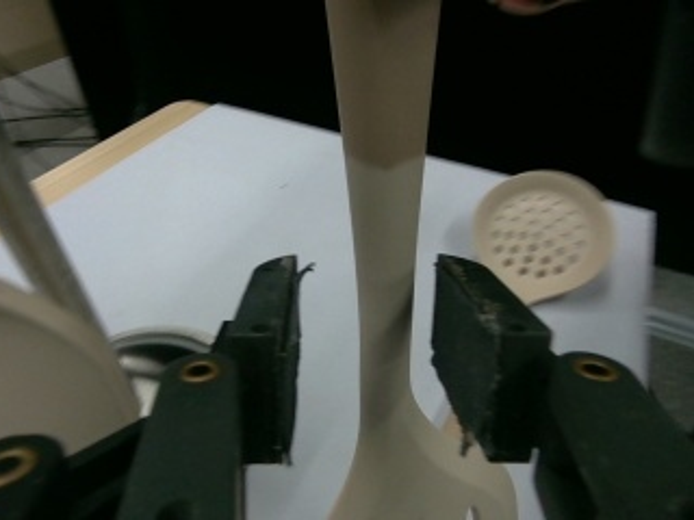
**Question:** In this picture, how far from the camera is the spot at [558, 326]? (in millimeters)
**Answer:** About 340 millimeters.

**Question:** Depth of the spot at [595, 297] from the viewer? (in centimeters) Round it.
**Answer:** About 36 centimeters.

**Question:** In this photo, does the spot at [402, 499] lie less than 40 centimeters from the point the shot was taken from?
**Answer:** Yep.

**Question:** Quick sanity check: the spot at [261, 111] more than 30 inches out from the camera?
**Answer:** Yep.

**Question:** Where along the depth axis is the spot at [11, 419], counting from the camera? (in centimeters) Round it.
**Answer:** About 16 centimeters.

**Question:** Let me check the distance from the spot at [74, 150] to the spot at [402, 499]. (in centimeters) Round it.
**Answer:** About 190 centimeters.

